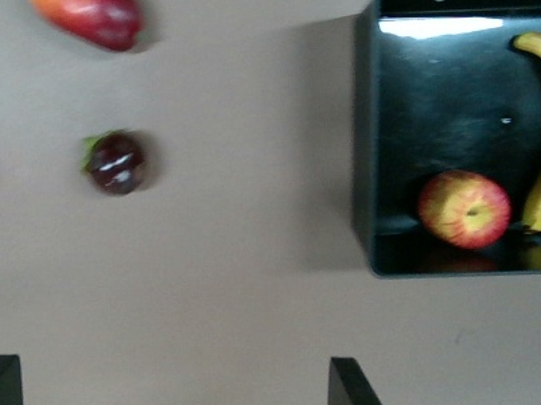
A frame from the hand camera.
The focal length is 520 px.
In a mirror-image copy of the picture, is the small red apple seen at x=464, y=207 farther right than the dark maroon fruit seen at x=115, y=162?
no
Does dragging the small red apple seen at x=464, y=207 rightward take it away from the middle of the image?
yes
